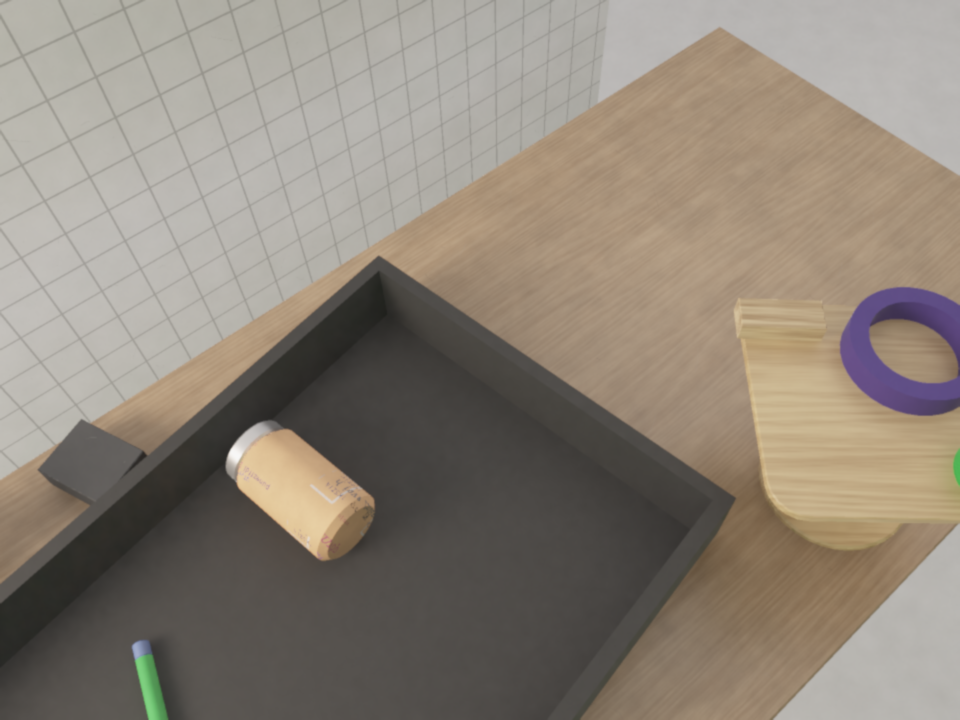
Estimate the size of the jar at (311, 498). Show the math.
True size ~ 13.4 cm
Endpoints: (242, 436), (358, 540)
Size in pixels = sqrt((358 - 242)**2 + (540 - 436)**2) = 156 px
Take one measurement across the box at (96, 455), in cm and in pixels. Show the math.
True size ~ 6.2 cm
Endpoints: (66, 492), (114, 436)
Size in pixels = sqrt((114 - 66)**2 + (492 - 436)**2) = 74 px
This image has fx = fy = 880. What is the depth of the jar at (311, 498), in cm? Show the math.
Distance = focal length * true size / size in pixels = 880 * 13.4 / 156 = 75.6 cm
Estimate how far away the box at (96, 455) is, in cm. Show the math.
Distance = focal length * true size / size in pixels = 880 * 6.2 / 74 = 73.7 cm
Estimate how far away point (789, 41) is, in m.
2.48
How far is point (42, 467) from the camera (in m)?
0.78
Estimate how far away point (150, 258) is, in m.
1.03
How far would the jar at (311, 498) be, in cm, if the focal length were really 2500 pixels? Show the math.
Distance = focal length * true size / size in pixels = 2500 * 13.4 / 156 = 214.7 cm
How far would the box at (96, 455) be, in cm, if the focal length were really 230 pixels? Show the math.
Distance = focal length * true size / size in pixels = 230 * 6.2 / 74 = 19.3 cm
